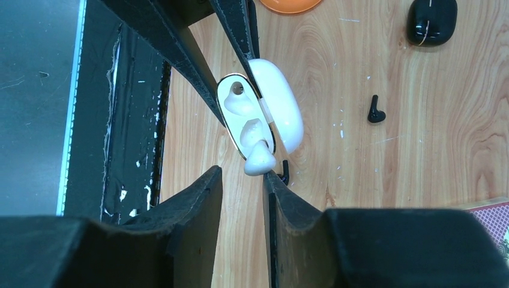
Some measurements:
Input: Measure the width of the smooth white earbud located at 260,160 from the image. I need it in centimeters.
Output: 1.5 cm
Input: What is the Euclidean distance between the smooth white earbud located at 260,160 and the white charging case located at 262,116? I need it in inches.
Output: 1.0 in
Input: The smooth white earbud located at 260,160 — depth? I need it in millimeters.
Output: 130 mm
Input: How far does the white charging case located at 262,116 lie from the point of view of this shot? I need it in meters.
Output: 0.142 m
